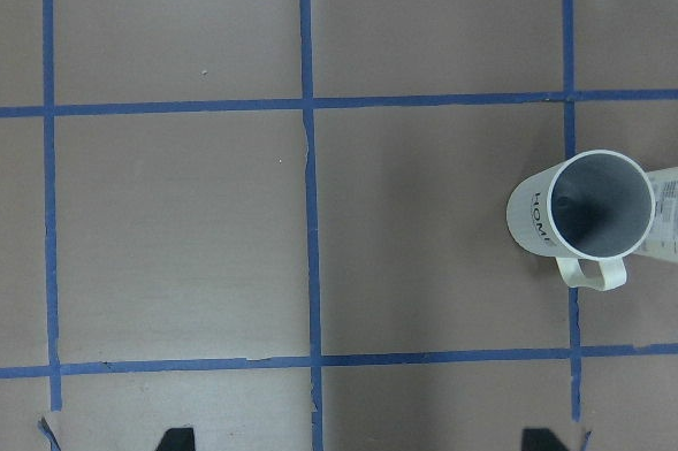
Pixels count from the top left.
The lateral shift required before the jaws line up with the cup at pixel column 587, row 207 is 23.2 cm right.
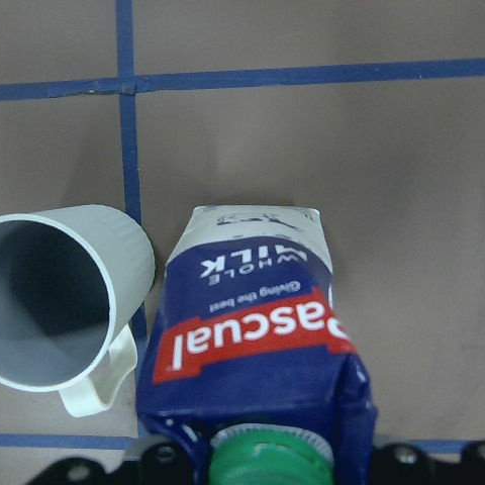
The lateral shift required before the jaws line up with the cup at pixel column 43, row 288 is 11.5 cm left.
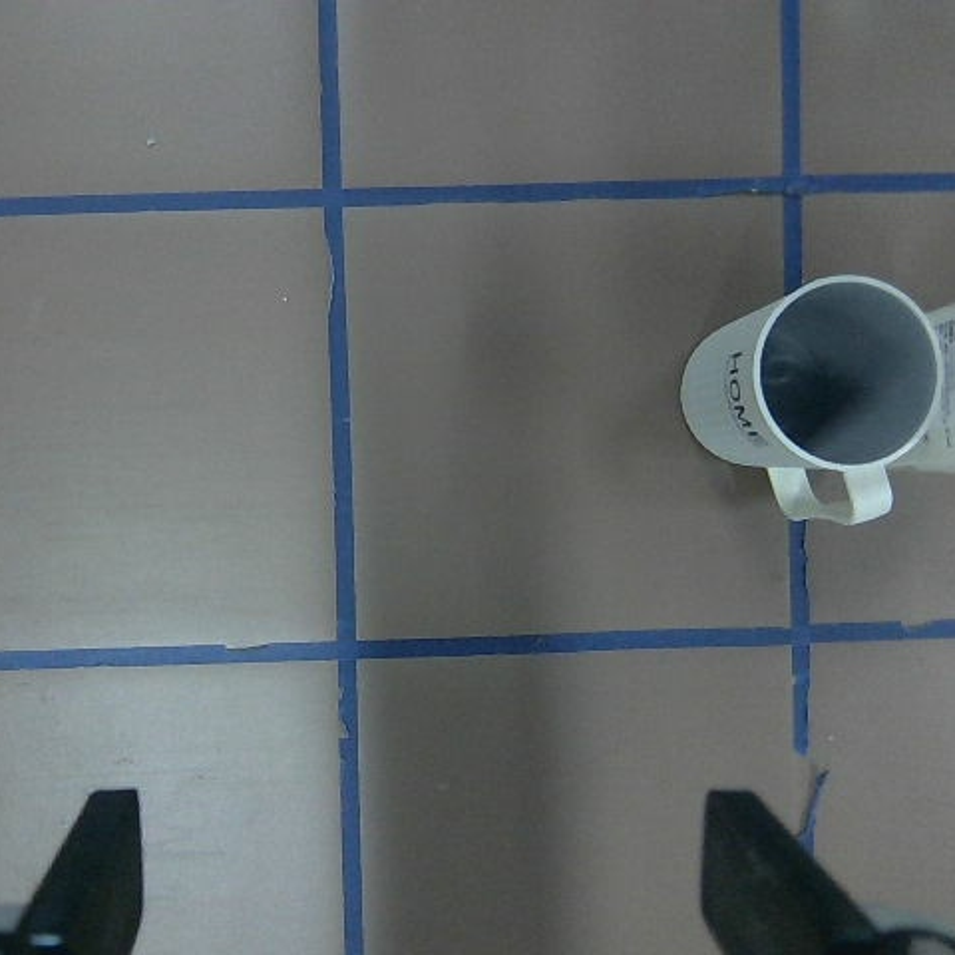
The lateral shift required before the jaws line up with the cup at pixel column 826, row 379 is 23.1 cm right.
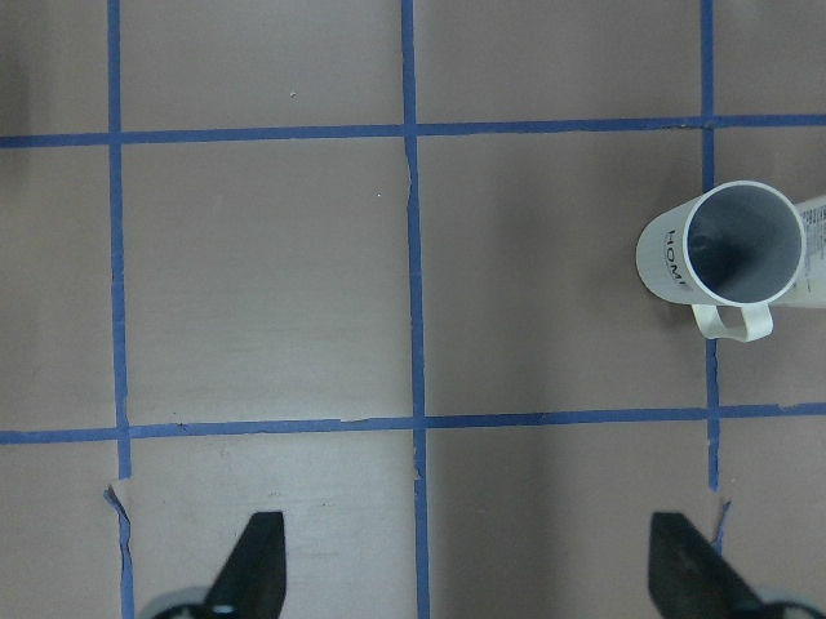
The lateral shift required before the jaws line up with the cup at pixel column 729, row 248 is 23.1 cm right.
